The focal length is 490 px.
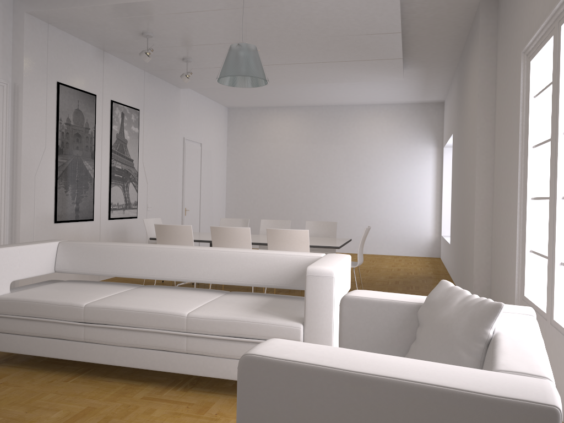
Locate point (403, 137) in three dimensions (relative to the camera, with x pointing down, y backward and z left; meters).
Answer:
(-1.47, -11.21, -2.79)

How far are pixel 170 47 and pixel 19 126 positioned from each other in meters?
2.29

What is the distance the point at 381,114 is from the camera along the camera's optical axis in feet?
37.2

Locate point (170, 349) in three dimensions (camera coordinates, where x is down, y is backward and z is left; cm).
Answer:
(95, -312, 71)

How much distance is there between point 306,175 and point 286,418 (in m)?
10.6

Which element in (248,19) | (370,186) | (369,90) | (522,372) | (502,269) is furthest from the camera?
(370,186)

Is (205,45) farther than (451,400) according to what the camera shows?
Yes

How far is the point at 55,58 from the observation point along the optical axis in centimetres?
609

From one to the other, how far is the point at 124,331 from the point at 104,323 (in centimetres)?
15

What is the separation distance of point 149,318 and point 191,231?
2488 mm

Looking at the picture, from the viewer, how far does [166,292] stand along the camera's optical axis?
3659 mm

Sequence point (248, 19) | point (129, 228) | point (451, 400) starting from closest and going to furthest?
point (451, 400) < point (248, 19) < point (129, 228)

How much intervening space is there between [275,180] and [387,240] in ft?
9.96

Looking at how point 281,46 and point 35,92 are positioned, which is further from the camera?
point 281,46

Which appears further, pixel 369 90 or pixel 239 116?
pixel 239 116

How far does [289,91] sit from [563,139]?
7.61 metres

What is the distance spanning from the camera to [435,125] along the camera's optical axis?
11.0 meters

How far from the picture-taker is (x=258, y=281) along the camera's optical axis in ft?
11.8

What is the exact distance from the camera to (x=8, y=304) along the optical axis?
135 inches

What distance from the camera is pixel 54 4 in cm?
549

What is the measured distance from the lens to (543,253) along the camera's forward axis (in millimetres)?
3487

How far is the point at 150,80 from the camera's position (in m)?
8.32

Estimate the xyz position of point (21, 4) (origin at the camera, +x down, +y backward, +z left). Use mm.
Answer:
(-2254, -5600, 2984)
